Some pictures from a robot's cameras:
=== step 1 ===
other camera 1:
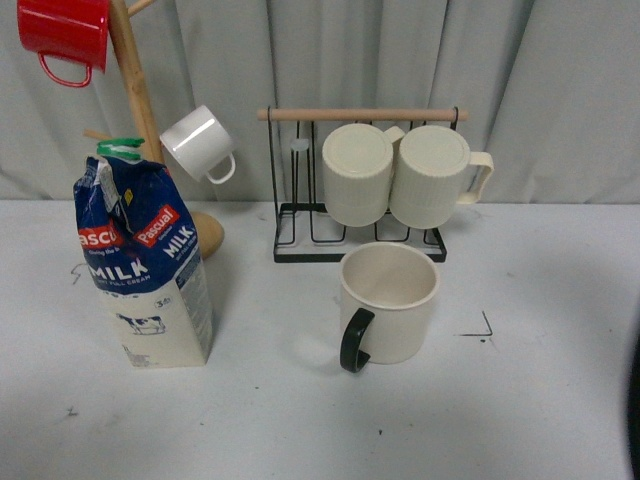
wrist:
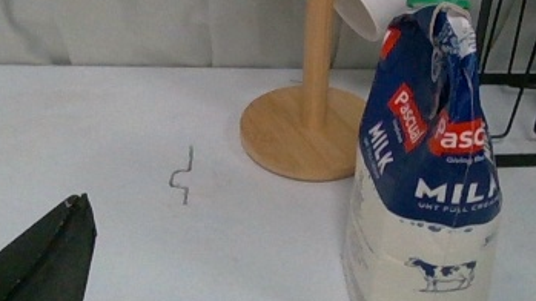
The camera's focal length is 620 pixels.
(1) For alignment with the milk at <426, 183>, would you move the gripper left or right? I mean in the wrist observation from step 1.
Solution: right
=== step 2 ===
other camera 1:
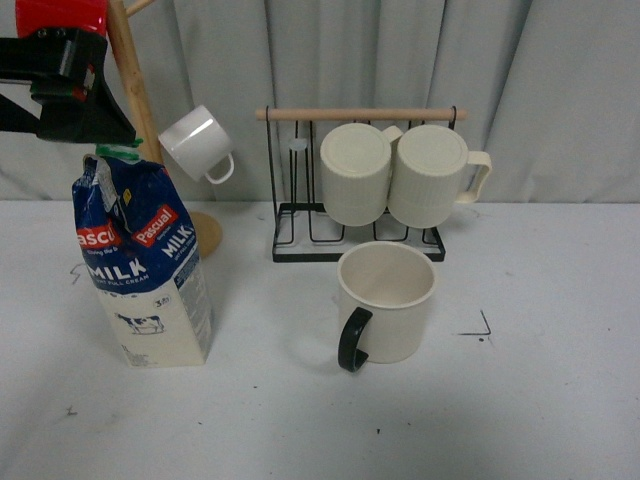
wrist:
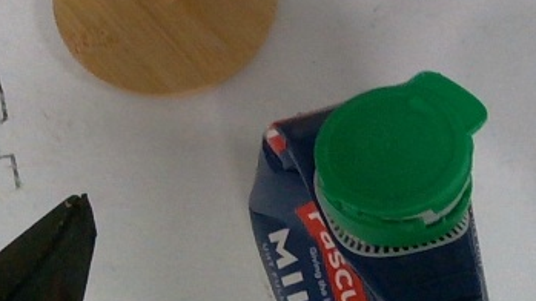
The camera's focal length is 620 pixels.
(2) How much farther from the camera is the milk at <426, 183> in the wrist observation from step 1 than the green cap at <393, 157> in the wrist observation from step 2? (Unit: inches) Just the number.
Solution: 7
